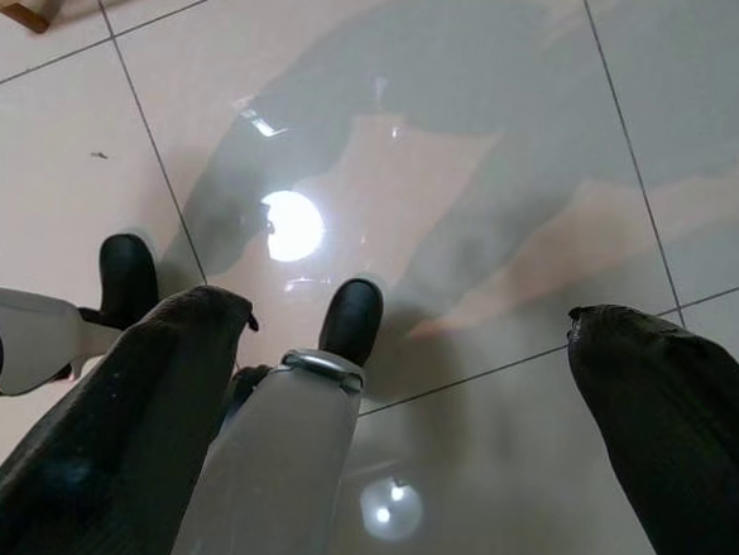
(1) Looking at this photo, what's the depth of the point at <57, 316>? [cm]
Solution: approx. 44.9 cm
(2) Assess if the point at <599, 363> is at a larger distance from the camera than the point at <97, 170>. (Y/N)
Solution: N
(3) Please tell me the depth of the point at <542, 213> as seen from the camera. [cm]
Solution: approx. 62.8 cm
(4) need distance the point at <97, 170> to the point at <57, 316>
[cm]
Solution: approx. 28.1 cm
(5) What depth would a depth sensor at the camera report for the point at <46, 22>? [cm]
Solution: approx. 63.3 cm
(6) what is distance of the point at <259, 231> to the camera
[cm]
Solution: approx. 65.3 cm
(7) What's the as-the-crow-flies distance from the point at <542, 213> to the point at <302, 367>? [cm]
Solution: approx. 38.7 cm
